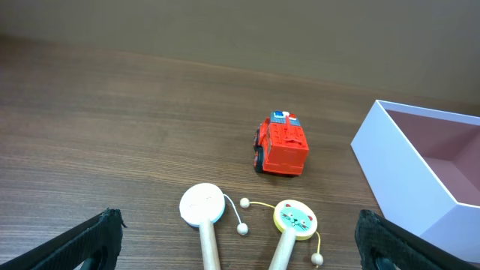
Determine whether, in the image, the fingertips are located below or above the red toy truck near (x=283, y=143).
In the image, the fingertips are below the red toy truck near (x=283, y=143).
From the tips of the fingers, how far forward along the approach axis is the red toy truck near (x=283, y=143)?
Around 18.7cm forward.
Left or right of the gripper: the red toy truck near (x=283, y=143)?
Right, as far as I can tell.
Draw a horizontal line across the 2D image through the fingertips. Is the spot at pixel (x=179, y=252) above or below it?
The spot at pixel (x=179, y=252) appears below the fingertips in the 2D image.
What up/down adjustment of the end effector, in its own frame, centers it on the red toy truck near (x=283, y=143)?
It's 6.4cm down.
